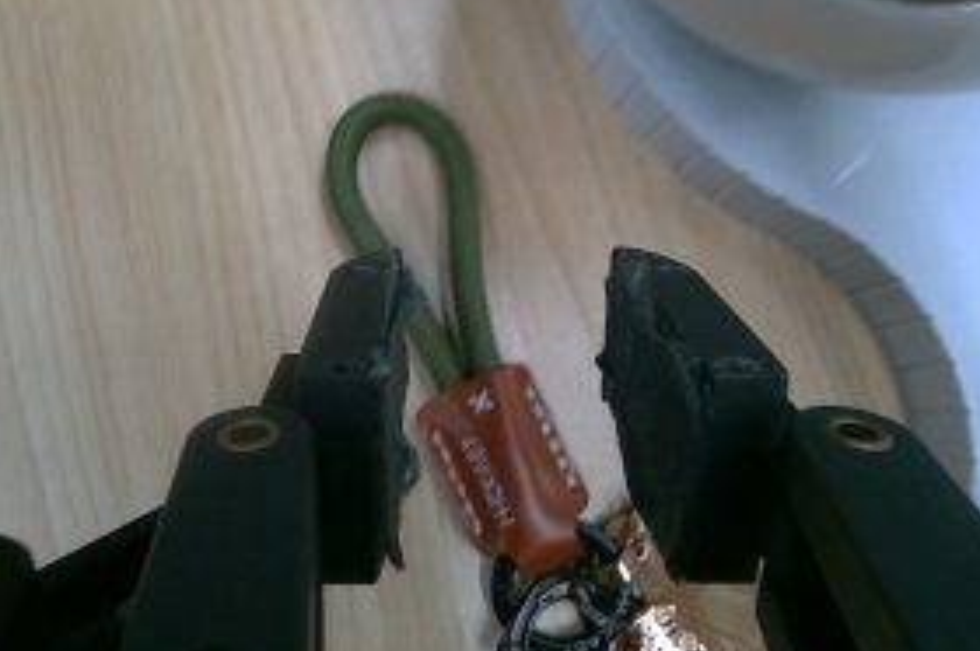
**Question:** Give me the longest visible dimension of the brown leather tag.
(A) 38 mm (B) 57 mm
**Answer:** A

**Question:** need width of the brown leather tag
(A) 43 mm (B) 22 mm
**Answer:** B

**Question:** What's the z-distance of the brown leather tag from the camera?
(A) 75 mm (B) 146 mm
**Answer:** B

